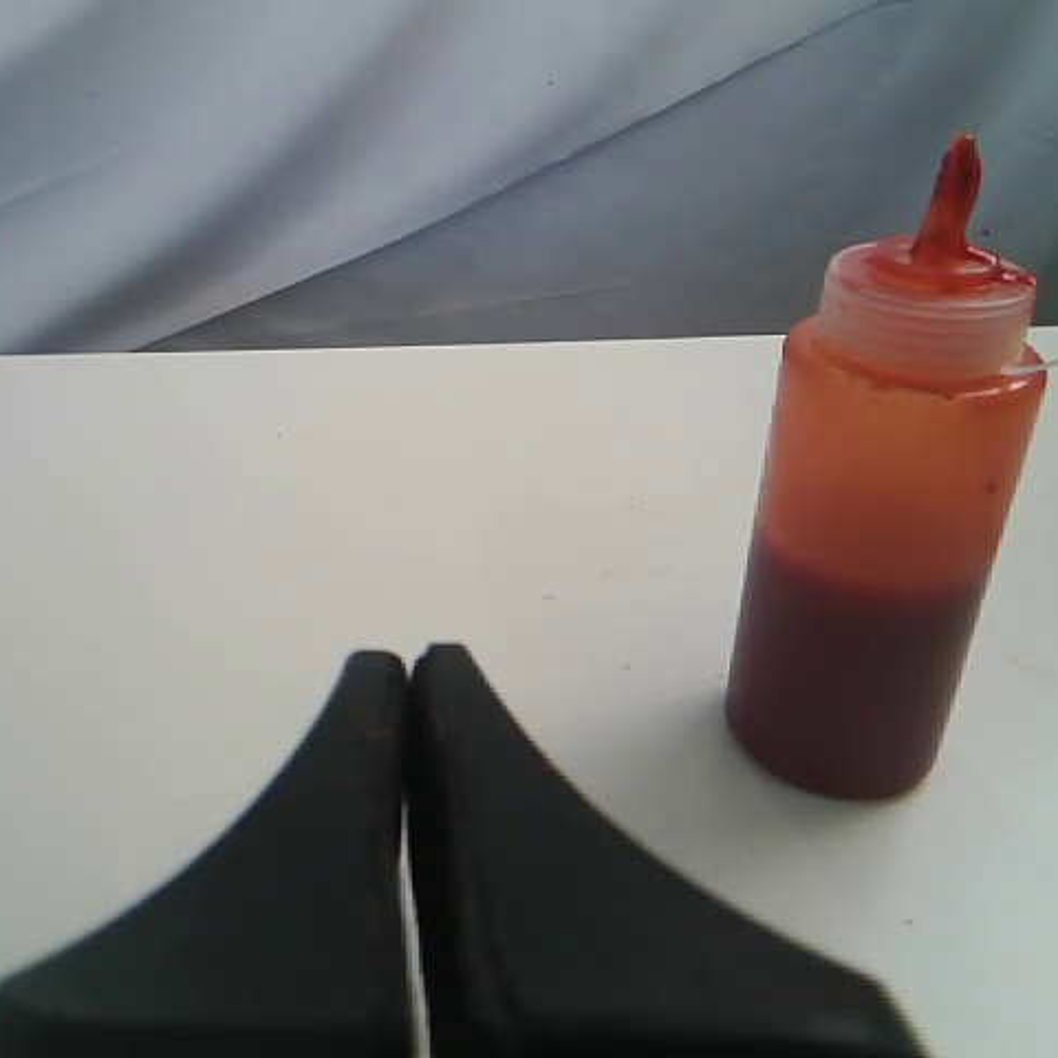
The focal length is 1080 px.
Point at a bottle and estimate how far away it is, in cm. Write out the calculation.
Position in the image: (882, 519)
Opposite edges: (792, 784), (978, 154)
Size in pixels = √((978 - 792)² + (784 - 154)²) = 657 px
Physical size ≈ 20.5 cm
Distance = focal length × physical size / size in pixels = 1080 × 20.5 / 657 = 33.7 cm
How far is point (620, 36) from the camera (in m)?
1.047
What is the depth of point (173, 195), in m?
1.090
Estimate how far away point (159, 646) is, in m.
0.442
